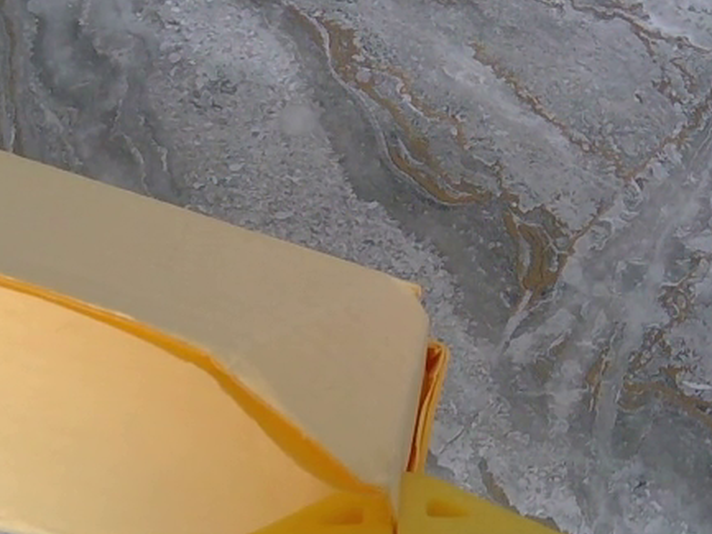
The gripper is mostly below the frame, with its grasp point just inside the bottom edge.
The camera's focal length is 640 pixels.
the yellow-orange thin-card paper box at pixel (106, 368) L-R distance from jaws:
38 millimeters to the left
